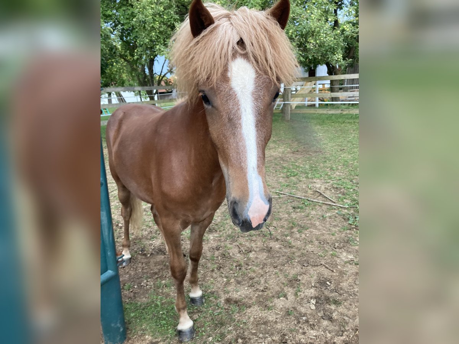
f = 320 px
[INFO] breadth of the stick on ground at pixel (314, 200) (metres): 0.02
[INFO] the stick on ground at pixel (314, 200) distance from lens (metres): 3.16
